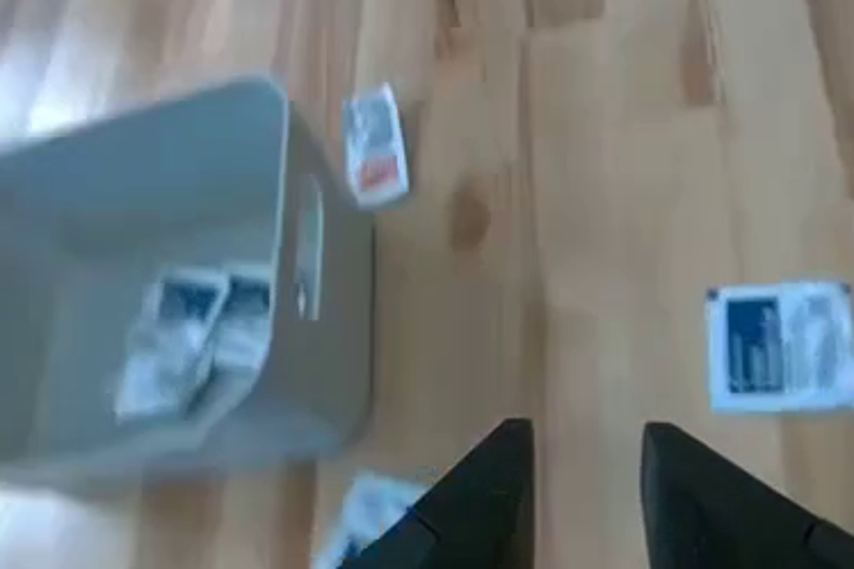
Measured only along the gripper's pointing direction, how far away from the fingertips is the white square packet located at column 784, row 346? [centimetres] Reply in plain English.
Depth-wise, along the approach, the white square packet located at column 784, row 346 lies in front of the fingers by 15.6 centimetres.
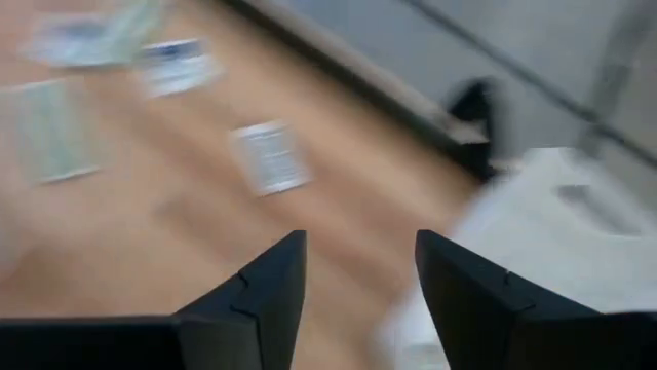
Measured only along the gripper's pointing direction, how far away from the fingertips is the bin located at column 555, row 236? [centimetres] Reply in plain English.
Depth-wise, along the approach, the bin located at column 555, row 236 lies in front of the fingers by 16.0 centimetres.
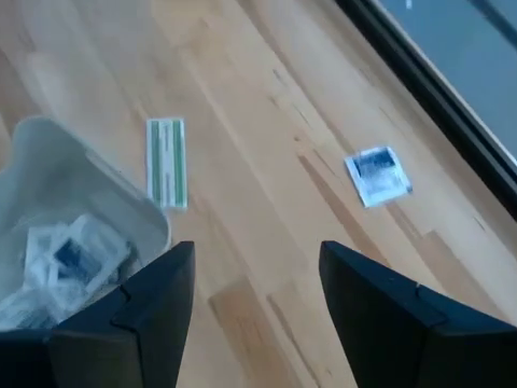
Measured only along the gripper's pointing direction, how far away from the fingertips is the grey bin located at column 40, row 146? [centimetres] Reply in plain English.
Depth-wise, along the approach, the grey bin located at column 40, row 146 lies in front of the fingers by 15.8 centimetres.
